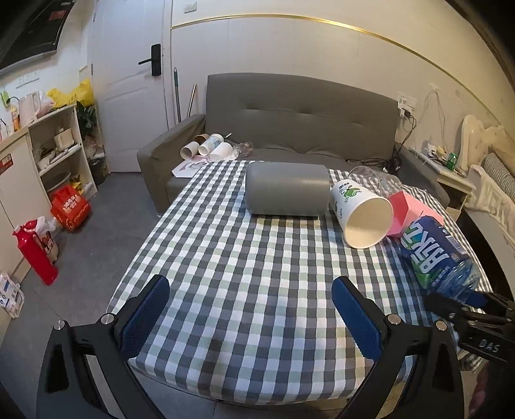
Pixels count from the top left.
To move the paper cup located at (363, 214) onto the spot of the white cup located at (215, 140) by the shortest path, which way does it go in the image, right or left? left
If something were placed exactly halfway between the paper cup located at (363, 214) and the grey cylinder located at (276, 188), would it appear to the right of the paper cup located at (363, 214)? no
Towing the white cup located at (215, 140) and the grey cylinder located at (276, 188) away from the lens together, is the white cup located at (215, 140) the trailing one? no
Which wording, closer to or farther from, turns 'the white cup located at (215, 140) is ___ the lens than the paper cup located at (363, 214)' into a correct statement? farther from
